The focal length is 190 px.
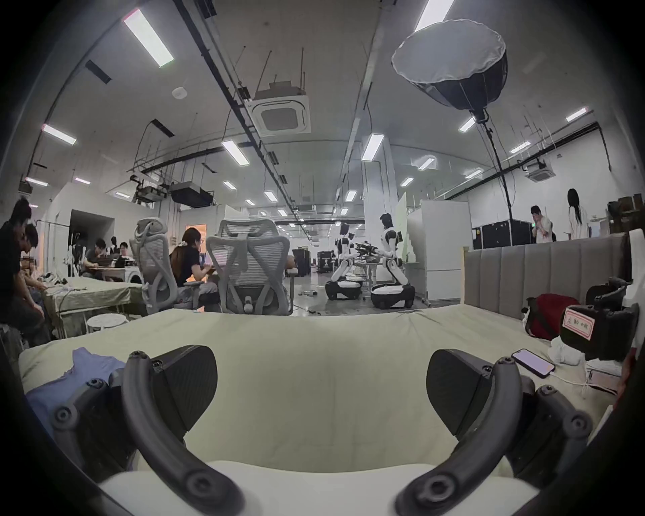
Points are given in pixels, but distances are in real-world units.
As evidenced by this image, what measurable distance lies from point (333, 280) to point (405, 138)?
5.431m

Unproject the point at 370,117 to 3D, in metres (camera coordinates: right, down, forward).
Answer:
(1.311, -3.960, 4.294)

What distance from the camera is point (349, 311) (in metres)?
2.812

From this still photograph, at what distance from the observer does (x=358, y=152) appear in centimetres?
595.6

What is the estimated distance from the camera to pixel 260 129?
2.864 m

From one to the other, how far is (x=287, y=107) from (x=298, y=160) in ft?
14.497

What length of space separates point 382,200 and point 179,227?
7.471 metres

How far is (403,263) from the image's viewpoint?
10.562 feet

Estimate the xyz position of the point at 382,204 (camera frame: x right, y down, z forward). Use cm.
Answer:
(189.4, -173.4, 576.2)

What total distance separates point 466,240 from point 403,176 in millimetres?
4778

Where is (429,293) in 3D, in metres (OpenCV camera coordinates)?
(1.745, 0.572, 2.809)

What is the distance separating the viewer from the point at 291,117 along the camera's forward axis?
2620mm

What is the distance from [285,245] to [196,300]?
1036 millimetres

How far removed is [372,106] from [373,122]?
69.8 cm

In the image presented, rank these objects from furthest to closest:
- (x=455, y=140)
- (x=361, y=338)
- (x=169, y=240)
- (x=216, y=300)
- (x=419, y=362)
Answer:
1. (x=169, y=240)
2. (x=455, y=140)
3. (x=216, y=300)
4. (x=361, y=338)
5. (x=419, y=362)

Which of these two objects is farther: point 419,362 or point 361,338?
point 361,338

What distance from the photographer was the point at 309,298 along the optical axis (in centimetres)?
383.7

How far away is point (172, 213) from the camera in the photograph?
5.674 meters

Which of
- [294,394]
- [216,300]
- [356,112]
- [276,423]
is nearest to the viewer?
[276,423]

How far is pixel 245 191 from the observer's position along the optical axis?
7.346 metres

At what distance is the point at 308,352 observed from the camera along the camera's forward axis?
59.2 cm

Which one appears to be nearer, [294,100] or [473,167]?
[294,100]
